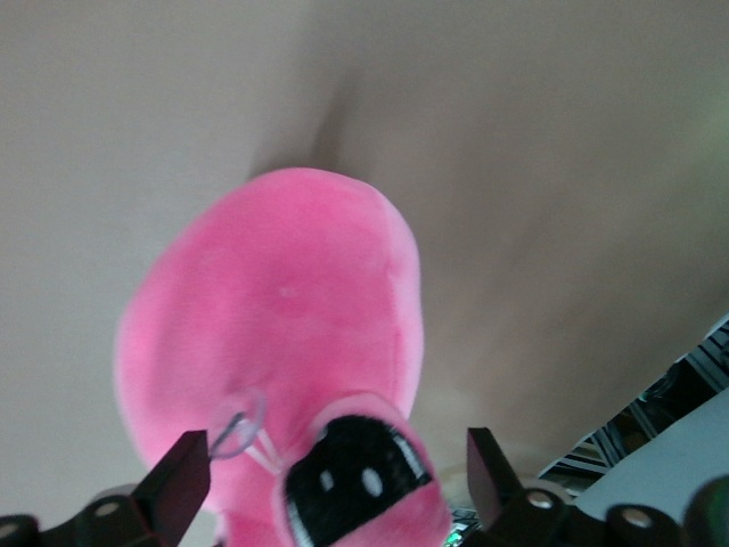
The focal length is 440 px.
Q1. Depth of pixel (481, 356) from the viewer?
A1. approx. 672 millimeters

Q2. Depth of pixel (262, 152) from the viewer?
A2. approx. 459 millimeters

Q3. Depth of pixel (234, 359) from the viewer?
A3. approx. 265 millimeters

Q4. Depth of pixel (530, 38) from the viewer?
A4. approx. 418 millimeters

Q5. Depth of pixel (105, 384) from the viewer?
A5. approx. 633 millimeters

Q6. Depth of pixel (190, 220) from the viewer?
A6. approx. 496 millimeters

